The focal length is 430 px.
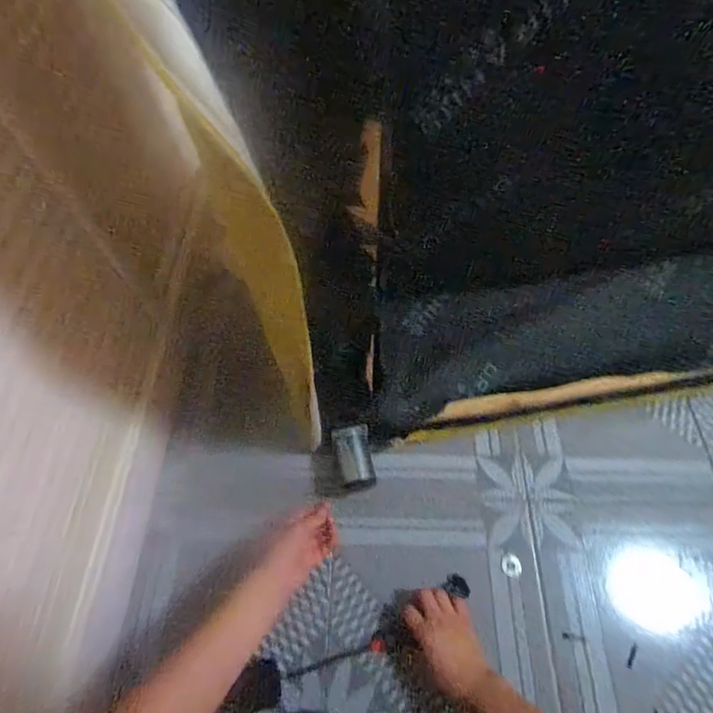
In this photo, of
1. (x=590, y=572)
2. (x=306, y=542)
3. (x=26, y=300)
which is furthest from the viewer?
(x=590, y=572)

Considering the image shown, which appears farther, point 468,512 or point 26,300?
point 468,512

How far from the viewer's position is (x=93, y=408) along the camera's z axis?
0.56 m

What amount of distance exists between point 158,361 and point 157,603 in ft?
1.17

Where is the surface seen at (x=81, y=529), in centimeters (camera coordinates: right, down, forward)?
(-34.2, 21.6, 54.0)

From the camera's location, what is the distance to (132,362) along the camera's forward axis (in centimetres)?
64.6

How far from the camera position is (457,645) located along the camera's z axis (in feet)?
1.71

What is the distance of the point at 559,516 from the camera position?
2.176 ft

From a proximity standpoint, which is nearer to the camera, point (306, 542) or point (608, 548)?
point (306, 542)

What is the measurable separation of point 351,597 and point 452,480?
22.5 centimetres

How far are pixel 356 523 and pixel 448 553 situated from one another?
142 mm

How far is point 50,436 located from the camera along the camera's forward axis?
491 mm

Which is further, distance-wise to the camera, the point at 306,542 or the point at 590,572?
the point at 590,572

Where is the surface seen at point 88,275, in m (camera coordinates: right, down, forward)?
(-0.344, -0.104, 0.556)

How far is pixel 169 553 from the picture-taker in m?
0.65

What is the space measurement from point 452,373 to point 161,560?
523mm

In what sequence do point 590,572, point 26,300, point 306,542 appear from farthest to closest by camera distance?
point 590,572 > point 306,542 > point 26,300

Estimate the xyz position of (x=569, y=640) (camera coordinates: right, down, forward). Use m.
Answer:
(0.290, 0.387, 0.590)

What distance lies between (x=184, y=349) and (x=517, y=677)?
2.288ft

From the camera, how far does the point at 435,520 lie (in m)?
0.66

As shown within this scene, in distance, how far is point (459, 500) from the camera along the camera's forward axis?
0.67 meters

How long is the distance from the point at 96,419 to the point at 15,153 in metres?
0.32

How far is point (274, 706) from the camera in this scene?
0.55 meters
